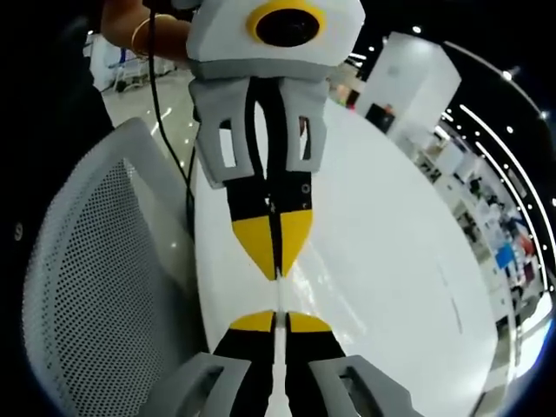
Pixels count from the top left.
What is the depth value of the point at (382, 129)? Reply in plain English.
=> It's about 194.4 centimeters away.
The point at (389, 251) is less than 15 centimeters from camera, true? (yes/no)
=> No.
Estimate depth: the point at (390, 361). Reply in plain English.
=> Around 18.7 centimeters.
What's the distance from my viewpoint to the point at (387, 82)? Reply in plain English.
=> Roughly 168.6 centimeters from the viewpoint.
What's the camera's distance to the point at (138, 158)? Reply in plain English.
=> Approximately 16.5 centimeters.
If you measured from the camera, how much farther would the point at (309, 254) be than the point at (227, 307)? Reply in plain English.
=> 8.0 centimeters more distance.
